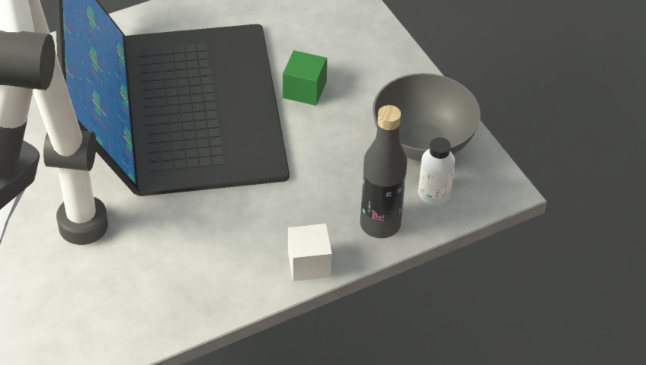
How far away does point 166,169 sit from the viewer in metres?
2.069

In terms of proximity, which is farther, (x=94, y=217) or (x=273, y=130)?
(x=273, y=130)

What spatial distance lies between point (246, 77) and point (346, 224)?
1.076ft

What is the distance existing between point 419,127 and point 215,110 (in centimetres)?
31.7

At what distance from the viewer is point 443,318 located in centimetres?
268.7

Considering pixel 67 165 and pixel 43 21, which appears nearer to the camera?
pixel 43 21

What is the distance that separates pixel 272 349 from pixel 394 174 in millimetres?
822

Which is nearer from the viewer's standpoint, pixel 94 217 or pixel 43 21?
pixel 43 21

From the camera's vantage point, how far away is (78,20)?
2070 mm

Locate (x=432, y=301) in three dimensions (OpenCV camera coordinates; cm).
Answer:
(21.4, 23.3, 271.4)

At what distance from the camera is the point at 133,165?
2061mm

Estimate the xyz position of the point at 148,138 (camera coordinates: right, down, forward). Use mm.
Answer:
(-265, -68, 2109)

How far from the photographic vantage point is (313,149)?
6.950ft

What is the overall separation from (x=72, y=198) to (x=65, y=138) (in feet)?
0.452

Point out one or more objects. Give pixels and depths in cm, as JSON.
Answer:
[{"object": "laptop", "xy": [173, 102], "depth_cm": 215.9}, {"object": "block", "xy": [309, 252], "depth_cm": 192.0}]

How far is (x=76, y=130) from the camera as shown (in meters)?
1.824

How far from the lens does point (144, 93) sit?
7.118ft

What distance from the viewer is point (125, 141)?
206.5 cm
